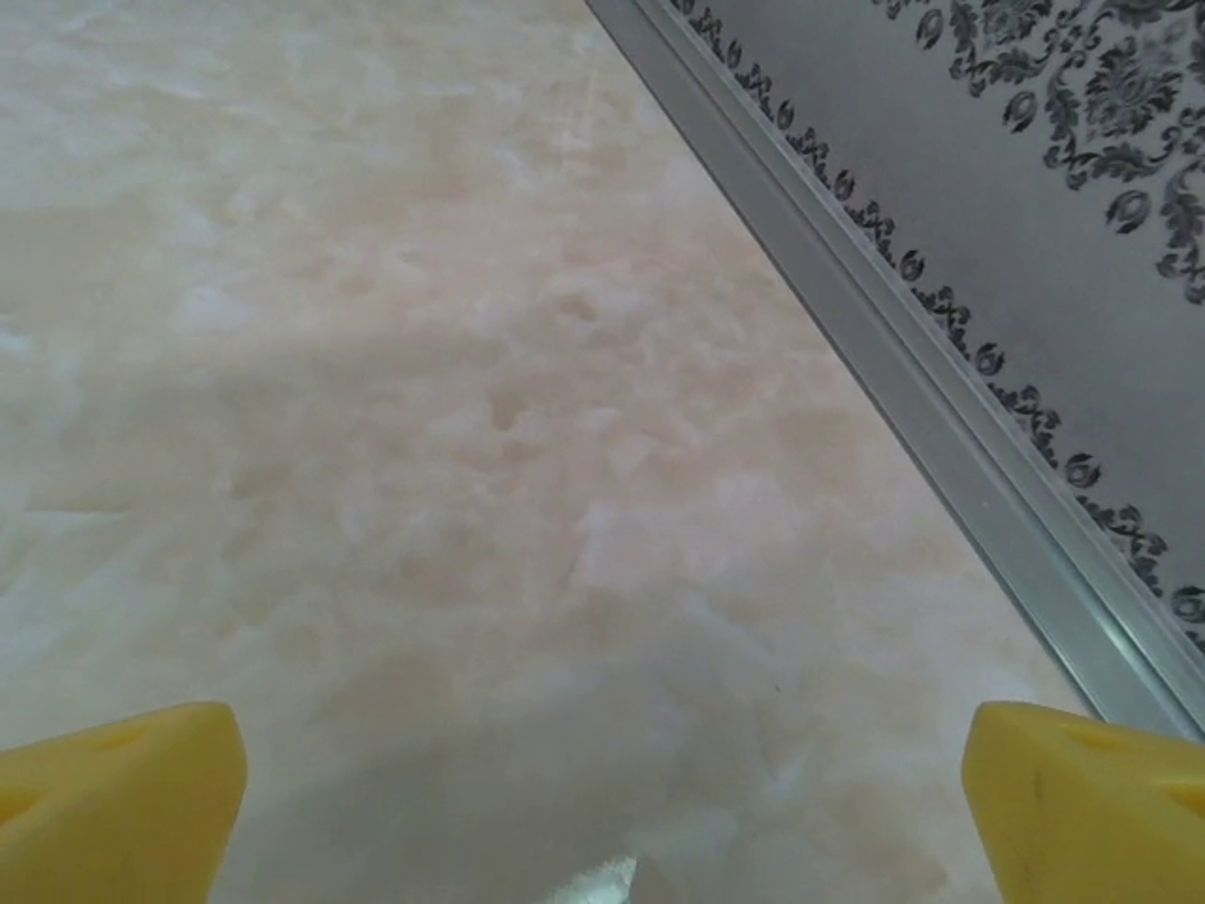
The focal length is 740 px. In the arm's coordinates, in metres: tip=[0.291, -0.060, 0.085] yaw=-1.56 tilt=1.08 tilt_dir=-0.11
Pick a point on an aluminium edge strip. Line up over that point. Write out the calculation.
Aluminium edge strip: pixel (906, 379)
Spot straight below the gripper: (526, 838)
Gap right in the picture ≈ 0.130 m
Gap up in the picture ≈ 0.153 m
Picture right, in the arm's axes = (cos(yaw), sin(yaw)) = (cos(-1.56), sin(-1.56)) = (0.011, -1.000)
Picture up, in the arm's axes = (-sin(yaw), cos(yaw)) = (1.000, 0.011)
Move = gap right × picture right + gap up × picture up = 0.130 × (0.011, -1.000) + 0.153 × (1.000, 0.011) = (0.154, -0.128) m
Goal = tip + move = (0.291, -0.060) + (0.154, -0.128) = (0.445, -0.188) m
Distance to move = √(0.154² + (-0.128)²) = 0.200 m
Lined up already (within 0.02 m)? 0.200 ≥ 0.02, so no
